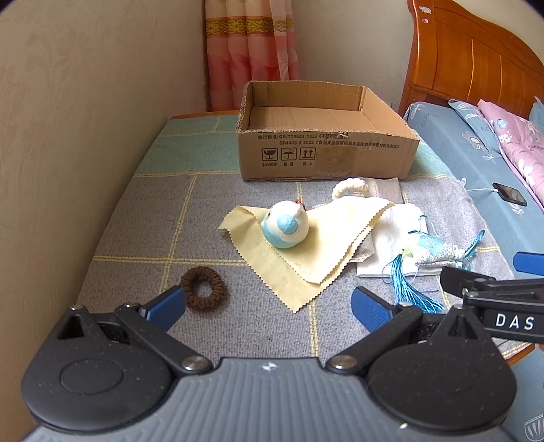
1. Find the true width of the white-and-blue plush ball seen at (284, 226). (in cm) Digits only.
4.6
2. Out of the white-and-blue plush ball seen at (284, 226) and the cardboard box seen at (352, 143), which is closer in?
white-and-blue plush ball
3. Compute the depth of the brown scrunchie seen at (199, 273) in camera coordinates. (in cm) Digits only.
23.3
